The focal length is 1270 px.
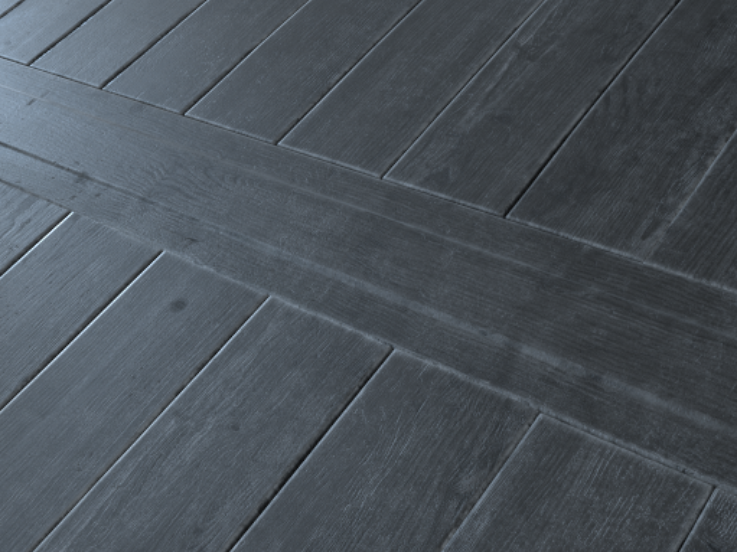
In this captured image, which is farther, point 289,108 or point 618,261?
point 289,108

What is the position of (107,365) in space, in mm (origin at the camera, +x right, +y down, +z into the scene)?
(-283, 95, 1411)

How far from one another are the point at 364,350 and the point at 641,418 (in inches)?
11.4

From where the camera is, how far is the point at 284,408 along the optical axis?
1.31m

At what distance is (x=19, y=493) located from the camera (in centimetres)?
131

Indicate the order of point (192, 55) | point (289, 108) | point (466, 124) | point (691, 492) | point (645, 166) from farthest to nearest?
point (192, 55), point (289, 108), point (466, 124), point (645, 166), point (691, 492)

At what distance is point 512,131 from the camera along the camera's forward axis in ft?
5.02

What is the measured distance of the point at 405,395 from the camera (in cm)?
128

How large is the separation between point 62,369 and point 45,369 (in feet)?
0.07

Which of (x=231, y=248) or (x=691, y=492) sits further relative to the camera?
(x=231, y=248)

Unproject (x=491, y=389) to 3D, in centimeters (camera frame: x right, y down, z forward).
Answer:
(12, 11, 126)

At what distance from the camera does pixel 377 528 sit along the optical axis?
46.7 inches

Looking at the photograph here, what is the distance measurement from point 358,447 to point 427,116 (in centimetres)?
50

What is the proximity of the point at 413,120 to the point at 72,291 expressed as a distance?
46cm

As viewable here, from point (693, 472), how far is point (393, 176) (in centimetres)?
53

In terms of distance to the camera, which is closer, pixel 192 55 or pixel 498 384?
pixel 498 384

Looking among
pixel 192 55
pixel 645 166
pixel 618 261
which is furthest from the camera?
pixel 192 55

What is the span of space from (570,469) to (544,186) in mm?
376

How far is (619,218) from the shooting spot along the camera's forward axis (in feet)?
4.54

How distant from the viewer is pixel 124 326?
1.45 metres

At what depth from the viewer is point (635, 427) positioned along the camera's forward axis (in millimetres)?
1195

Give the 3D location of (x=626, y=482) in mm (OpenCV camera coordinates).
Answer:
(222, 173, 1160)

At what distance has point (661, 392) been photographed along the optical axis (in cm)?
121
